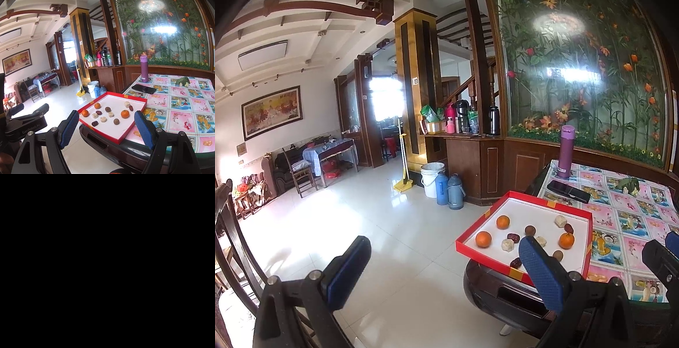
Prompt: How far is the spot at x=100, y=14 from me, looking through this camera?
Response: Around 313.0 cm.

Prompt: Given the spot at x=67, y=34 and the table at x=179, y=106, return the one closer to the camera.
Response: The table at x=179, y=106, by the look of it.

Prompt: which one is more distant the spot at x=130, y=21 or the spot at x=123, y=117
Response: It's the spot at x=130, y=21.

